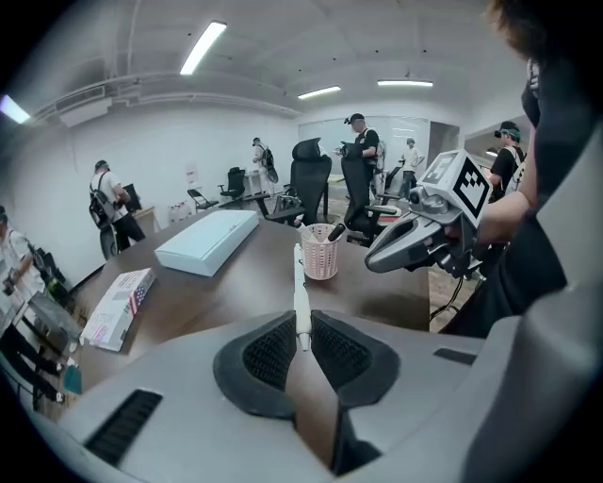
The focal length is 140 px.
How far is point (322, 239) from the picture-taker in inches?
13.60

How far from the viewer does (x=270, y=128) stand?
3856 millimetres

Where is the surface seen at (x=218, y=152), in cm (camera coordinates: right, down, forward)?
(-210.2, -221.3, 291.9)

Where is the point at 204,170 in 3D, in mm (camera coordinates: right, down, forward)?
(-2328, -1688, 2813)

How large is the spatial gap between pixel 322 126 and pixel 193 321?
5521 millimetres

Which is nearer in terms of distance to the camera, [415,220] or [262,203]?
[415,220]

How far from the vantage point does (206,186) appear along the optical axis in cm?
295.5

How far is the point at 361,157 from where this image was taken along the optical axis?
1255mm

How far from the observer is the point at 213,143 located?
2.759m

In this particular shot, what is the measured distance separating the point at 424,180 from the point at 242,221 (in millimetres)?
511

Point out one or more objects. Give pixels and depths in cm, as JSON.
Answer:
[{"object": "white marker", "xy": [300, 292], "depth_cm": 13.4}]

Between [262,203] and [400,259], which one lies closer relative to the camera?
[400,259]

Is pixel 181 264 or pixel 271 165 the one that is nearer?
pixel 181 264

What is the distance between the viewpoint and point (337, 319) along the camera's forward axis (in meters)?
0.086

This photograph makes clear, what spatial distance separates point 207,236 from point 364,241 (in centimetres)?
150.0

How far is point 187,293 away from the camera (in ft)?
0.925

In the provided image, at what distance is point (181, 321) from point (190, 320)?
25 millimetres

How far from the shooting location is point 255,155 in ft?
10.432
